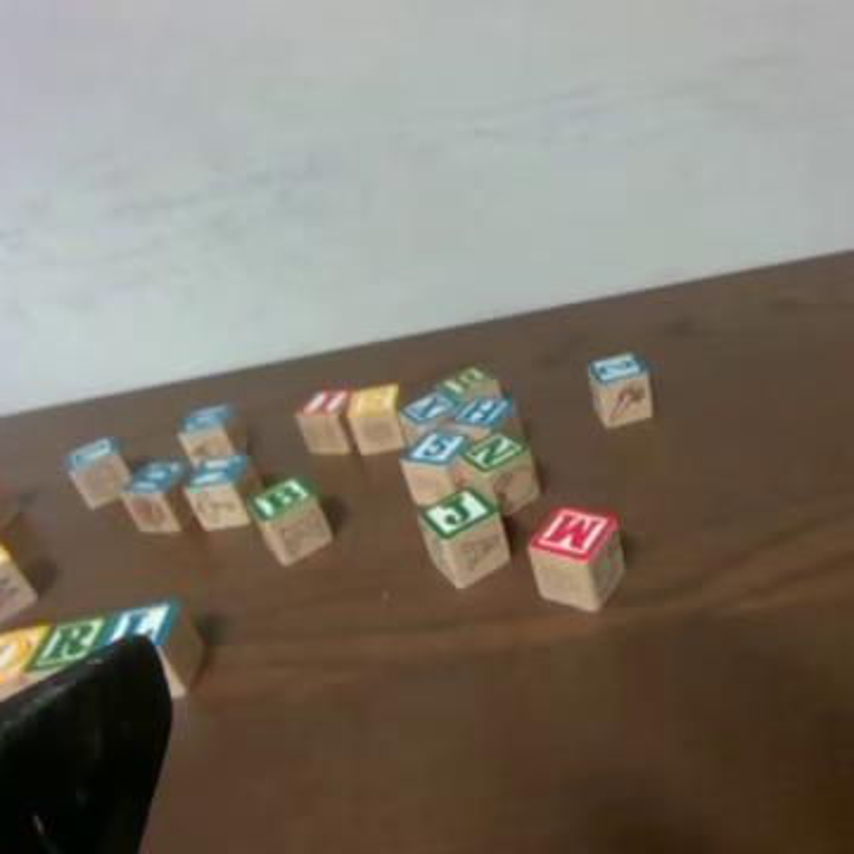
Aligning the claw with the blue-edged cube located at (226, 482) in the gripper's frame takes 7.0 inches to the left and 5.3 inches down.
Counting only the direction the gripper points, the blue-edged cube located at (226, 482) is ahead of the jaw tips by 11.8 inches.
